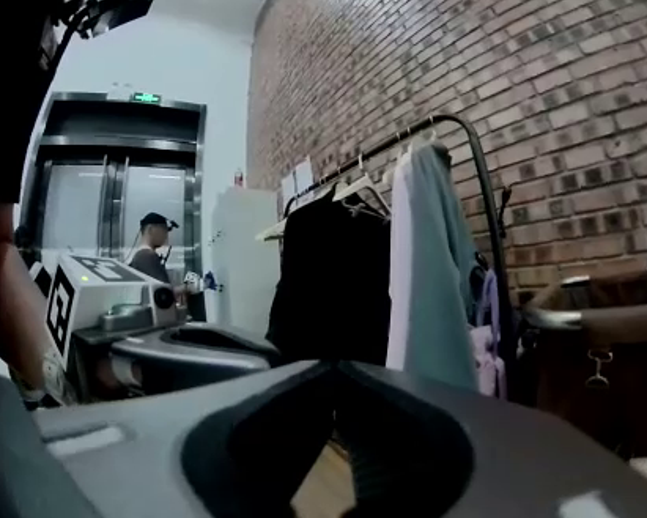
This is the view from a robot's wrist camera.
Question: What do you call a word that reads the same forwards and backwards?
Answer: It is called a palindrome.

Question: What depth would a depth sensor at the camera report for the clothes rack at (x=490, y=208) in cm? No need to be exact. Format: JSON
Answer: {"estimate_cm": 45}

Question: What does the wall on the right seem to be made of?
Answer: Brick

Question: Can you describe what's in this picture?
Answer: A gripper is in the foreground of a room where clothes hang on a dark rail by a wall, with a person in a cap standing near some doors in the background.

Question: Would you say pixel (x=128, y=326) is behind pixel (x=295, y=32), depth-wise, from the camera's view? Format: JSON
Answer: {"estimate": false}

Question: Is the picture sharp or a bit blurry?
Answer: It is a bit blurry, with soft detail throughout.

